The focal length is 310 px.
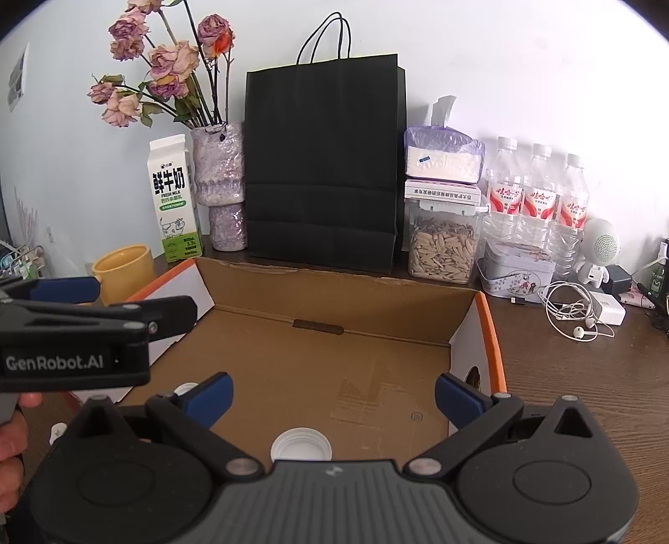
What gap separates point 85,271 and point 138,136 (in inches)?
29.33

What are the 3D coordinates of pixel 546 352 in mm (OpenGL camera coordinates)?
(241, -58, -293)

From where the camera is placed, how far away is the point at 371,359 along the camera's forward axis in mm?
296

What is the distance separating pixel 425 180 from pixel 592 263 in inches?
13.52

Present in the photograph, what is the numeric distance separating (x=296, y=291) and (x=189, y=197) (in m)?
0.317

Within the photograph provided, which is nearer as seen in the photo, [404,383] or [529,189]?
[404,383]

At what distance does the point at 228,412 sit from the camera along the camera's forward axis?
0.790ft

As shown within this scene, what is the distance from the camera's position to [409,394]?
0.256 meters

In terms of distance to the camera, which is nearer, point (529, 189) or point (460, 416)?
point (460, 416)

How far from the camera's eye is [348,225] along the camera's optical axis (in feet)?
1.487

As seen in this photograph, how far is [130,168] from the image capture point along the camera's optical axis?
67.5cm

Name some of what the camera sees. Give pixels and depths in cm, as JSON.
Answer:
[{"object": "desk", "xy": [585, 368], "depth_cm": 26.2}]

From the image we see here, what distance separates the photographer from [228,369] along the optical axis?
0.285 m

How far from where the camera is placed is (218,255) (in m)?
0.548

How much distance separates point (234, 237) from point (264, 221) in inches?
3.22

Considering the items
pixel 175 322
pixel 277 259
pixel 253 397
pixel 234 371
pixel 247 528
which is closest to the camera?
pixel 247 528

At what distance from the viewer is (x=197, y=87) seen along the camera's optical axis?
39.3 centimetres

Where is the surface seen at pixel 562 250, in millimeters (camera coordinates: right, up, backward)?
(378, 84, -412)
